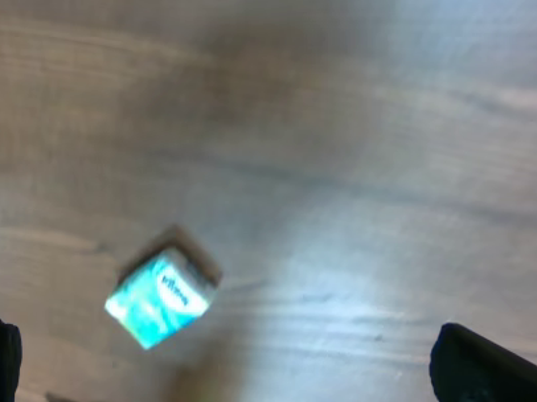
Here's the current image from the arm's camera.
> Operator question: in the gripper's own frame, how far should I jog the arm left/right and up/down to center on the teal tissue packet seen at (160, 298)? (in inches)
1.7 inches left, 5.6 inches down
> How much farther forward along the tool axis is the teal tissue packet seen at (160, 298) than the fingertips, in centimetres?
around 18.3 centimetres
